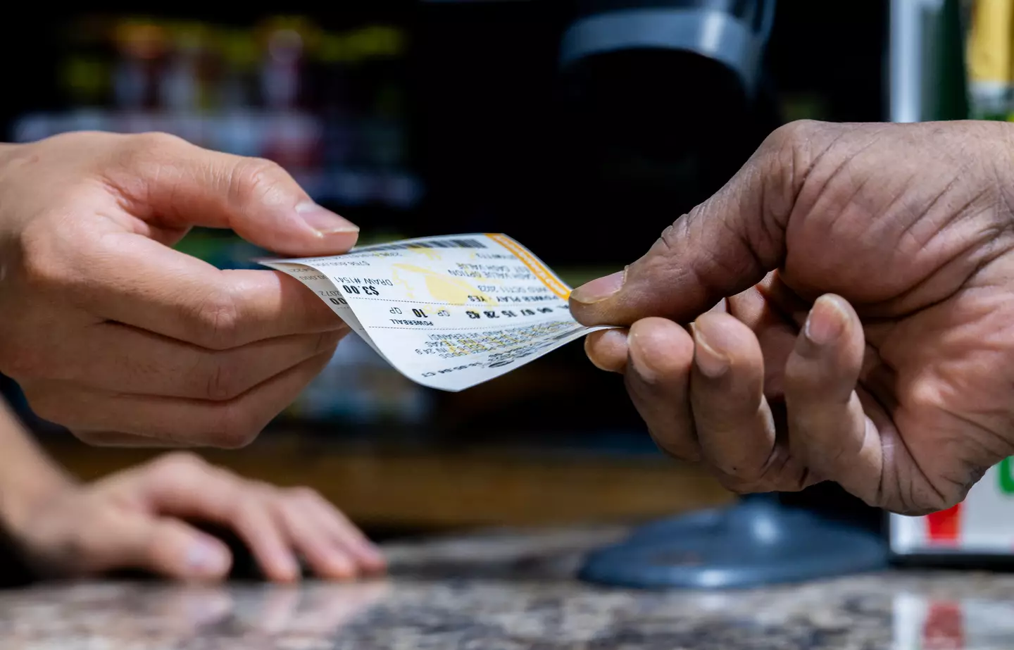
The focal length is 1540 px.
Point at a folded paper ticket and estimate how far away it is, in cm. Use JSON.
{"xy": [445, 304], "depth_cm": 44.5}
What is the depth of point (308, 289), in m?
0.456
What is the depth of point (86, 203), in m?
0.455
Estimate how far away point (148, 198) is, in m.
0.466
